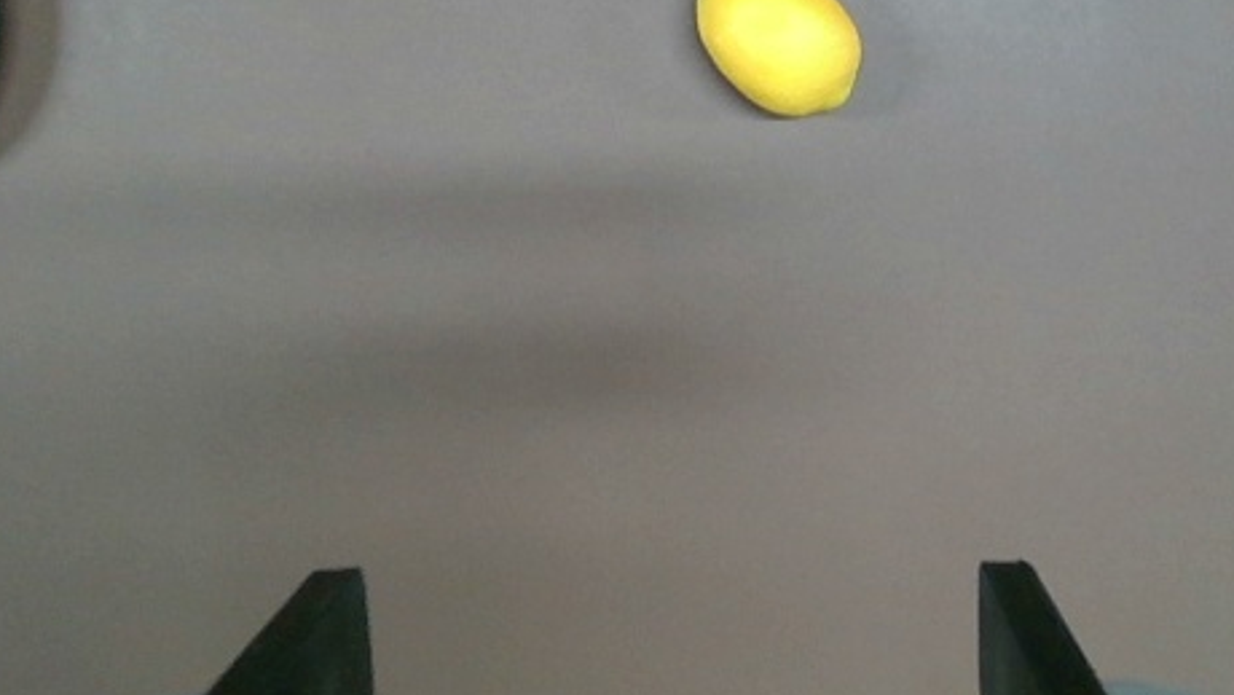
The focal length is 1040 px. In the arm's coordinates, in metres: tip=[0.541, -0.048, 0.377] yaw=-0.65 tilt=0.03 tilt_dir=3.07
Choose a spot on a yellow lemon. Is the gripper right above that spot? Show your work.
Yellow lemon: pixel (779, 36)
Spot straight below the gripper: (734, 220)
Gap right in the image ≈ 0.023 m
Gap up in the image ≈ 0.092 m
Image right, in the arm's axes = (cos(yaw), sin(yaw)) = (cos(-0.65), sin(-0.65)) = (0.796, -0.605)
Image up, in the arm's axes = (-sin(yaw), cos(yaw)) = (0.605, 0.796)
Move = gap right × image right + gap up × image up = 0.023 × (0.796, -0.605) + 0.092 × (0.605, 0.796) = (0.074, 0.059) m
Target = tip + move = (0.541, -0.048) + (0.074, 0.059) = (0.615, 0.011) m
Length of the move = √(0.074² + 0.059²) = 0.095 m
Lined up (within 0.02 m)? 0.095 ≥ 0.02, so no
